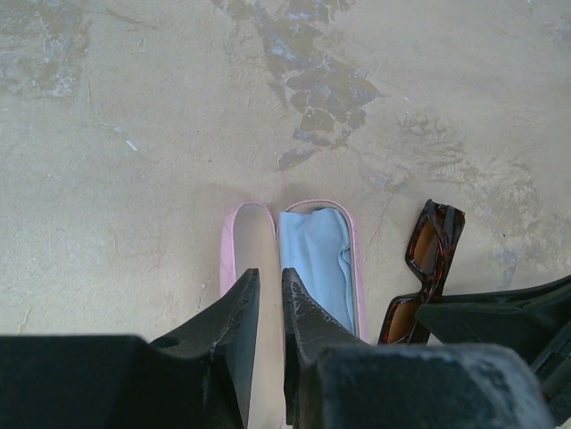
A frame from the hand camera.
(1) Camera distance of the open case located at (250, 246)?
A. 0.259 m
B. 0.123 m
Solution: A
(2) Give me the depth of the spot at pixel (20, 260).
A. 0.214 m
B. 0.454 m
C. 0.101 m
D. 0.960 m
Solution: A
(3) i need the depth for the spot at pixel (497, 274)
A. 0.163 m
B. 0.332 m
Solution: B
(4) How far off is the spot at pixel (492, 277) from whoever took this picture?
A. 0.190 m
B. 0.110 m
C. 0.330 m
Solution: C
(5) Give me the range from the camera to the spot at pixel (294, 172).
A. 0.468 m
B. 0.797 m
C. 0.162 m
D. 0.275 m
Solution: D
